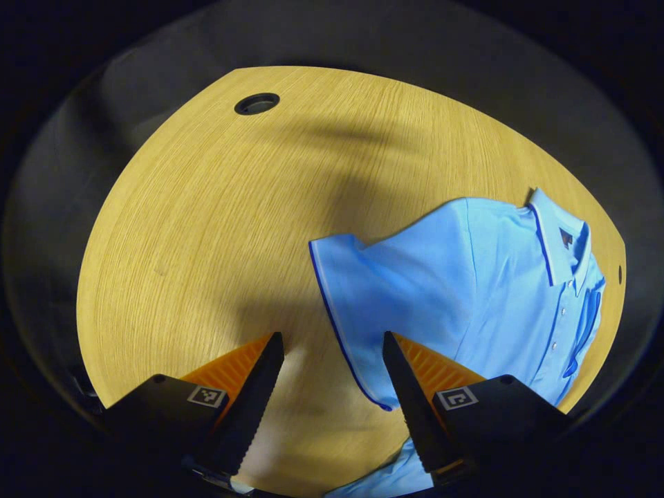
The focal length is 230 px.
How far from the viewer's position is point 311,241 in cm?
16.2

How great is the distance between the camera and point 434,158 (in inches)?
7.38

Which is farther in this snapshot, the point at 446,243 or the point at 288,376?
the point at 446,243

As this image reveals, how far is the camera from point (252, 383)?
84 mm

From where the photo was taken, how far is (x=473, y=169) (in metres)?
0.187

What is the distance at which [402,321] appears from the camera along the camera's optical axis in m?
0.151

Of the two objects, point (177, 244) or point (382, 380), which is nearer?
point (382, 380)

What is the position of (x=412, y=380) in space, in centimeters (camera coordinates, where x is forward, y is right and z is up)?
(8.4, 3.9, -7.2)

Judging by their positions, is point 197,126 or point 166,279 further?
point 197,126

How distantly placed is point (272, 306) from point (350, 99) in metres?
0.259

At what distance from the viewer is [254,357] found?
0.108 m

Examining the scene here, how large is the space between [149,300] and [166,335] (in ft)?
0.134

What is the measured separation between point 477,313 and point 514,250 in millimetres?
85

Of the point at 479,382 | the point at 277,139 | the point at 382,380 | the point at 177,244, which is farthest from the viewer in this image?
the point at 277,139

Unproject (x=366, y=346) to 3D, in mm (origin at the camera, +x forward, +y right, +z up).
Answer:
(145, 25, -80)

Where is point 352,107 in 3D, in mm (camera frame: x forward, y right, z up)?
(199, 22, 180)

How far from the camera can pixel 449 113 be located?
0.675 feet

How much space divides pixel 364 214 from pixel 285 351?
135 millimetres

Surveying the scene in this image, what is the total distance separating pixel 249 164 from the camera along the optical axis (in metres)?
0.179

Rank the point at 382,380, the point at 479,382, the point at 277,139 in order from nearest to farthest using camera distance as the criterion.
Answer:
1. the point at 479,382
2. the point at 382,380
3. the point at 277,139

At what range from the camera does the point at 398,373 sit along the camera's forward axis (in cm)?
10.5

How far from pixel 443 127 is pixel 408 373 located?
274 mm

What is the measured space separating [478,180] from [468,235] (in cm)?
7.8
